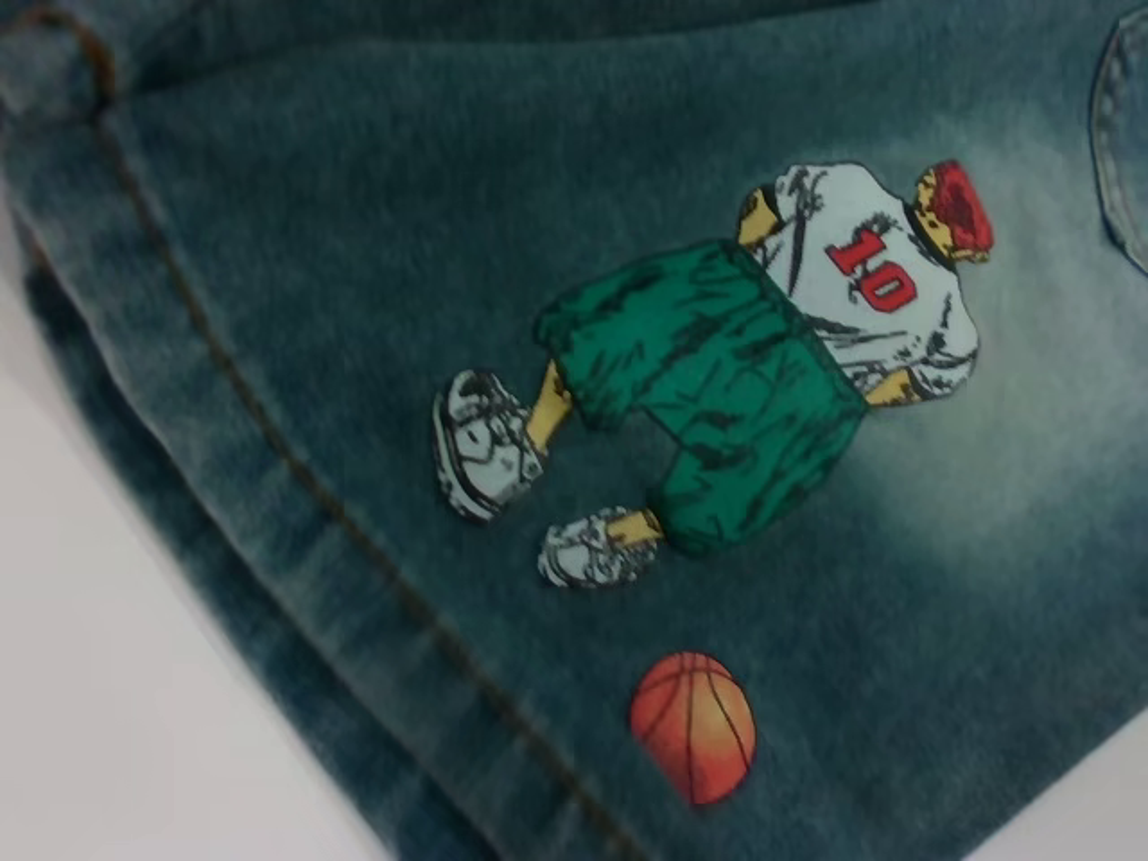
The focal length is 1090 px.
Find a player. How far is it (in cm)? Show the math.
Location: (759, 345)
Endpoints: (661, 255), (799, 501)
Span in pixels = √((799 − 661)² + (501 − 255)²) = 282 px
True span ≈ 5.8 cm
Depth = focal length × true span ÷ span in pixels = 1090 × 5.8 ÷ 282 = 22.4 cm
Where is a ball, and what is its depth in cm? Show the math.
Location: (691, 716)
Endpoints: (653, 668), (741, 779)
Span in pixels = √((741 − 653)² + (779 − 668)²) = 142 px
True span ≈ 2.7 cm
Depth = focal length × true span ÷ span in pixels = 1090 × 2.7 ÷ 142 = 20.7 cm
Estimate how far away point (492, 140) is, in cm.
20.2
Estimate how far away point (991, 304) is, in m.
0.27
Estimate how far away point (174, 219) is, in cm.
17.3
